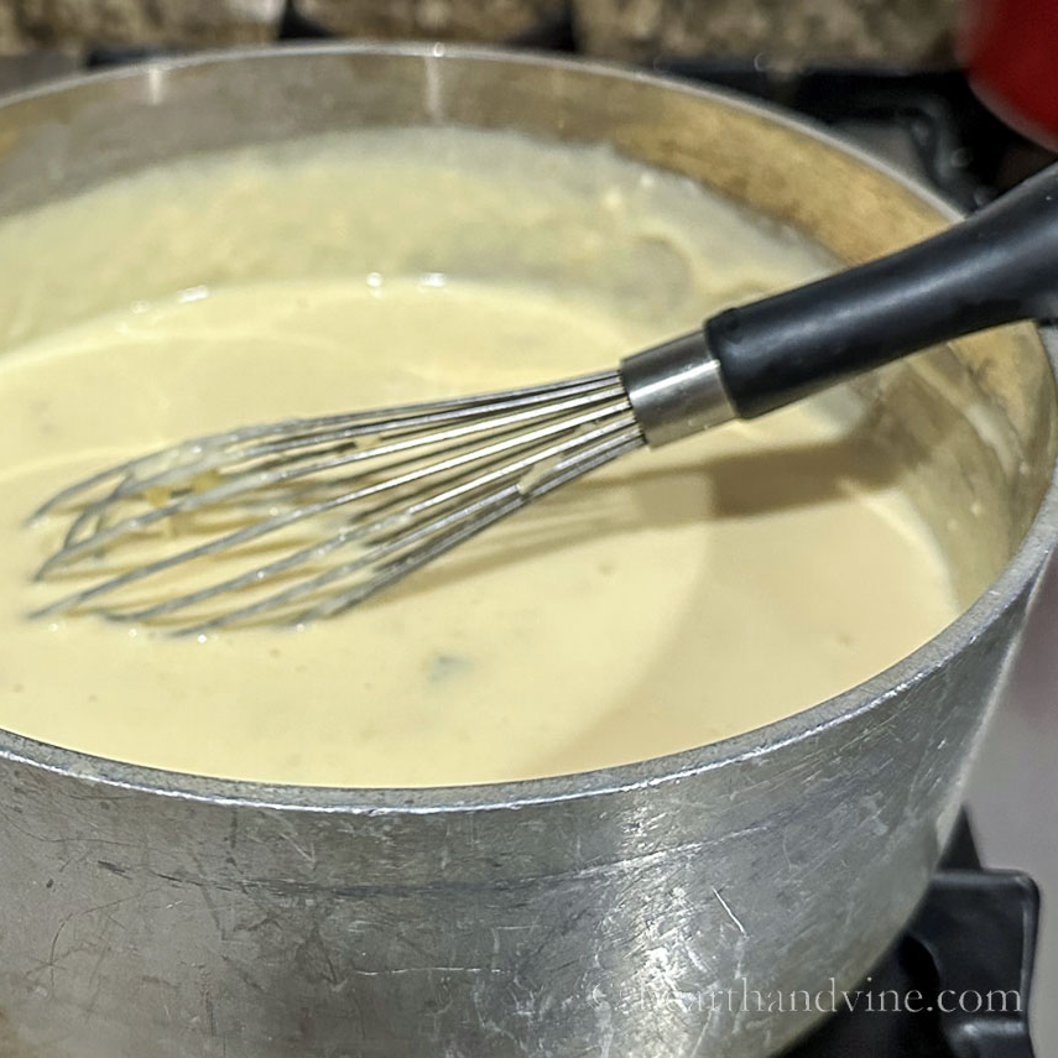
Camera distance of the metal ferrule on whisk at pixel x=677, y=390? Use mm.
approx. 309 mm
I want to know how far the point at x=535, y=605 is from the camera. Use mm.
approx. 348 mm
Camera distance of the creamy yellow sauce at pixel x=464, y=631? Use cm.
approx. 34.1 cm
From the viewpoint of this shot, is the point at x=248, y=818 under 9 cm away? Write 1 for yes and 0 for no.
0
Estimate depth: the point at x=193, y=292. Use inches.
approx. 17.0 in
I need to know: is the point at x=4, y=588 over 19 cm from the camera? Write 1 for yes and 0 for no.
1
